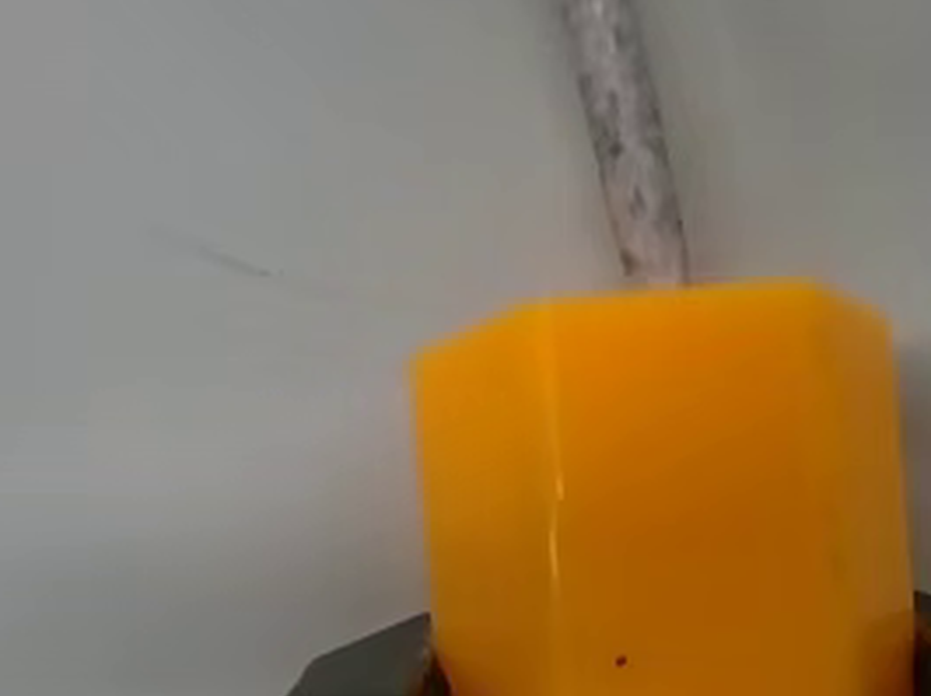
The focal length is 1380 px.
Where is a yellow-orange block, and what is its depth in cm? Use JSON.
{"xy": [663, 487], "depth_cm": 7.7}
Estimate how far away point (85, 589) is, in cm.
10.5
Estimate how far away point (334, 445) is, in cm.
10.4
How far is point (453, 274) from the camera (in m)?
0.10
